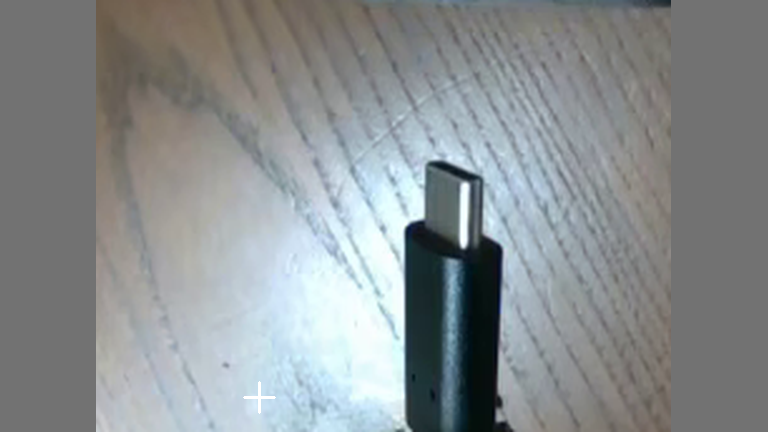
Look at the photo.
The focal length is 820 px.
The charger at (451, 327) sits 3.4 inches from the camera.
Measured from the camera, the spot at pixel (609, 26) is 7.0 inches away.
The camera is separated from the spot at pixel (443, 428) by 3.4 inches.
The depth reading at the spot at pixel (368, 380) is 9.0 inches.
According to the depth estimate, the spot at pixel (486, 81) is 7.6 inches from the camera.
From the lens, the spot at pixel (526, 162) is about 7.6 inches away.
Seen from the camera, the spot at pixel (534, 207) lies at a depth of 7.7 inches.
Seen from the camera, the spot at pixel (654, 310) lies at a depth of 7.3 inches.
